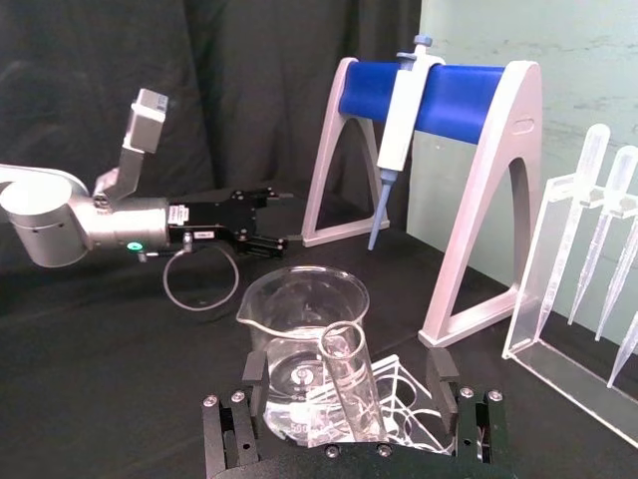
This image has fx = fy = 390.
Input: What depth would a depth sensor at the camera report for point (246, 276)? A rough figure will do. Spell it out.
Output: twenty-one inches
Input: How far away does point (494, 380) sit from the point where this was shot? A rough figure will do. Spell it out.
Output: fifteen inches
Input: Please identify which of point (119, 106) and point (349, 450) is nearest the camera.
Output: point (349, 450)
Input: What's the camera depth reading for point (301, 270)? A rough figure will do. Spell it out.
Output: thirteen inches
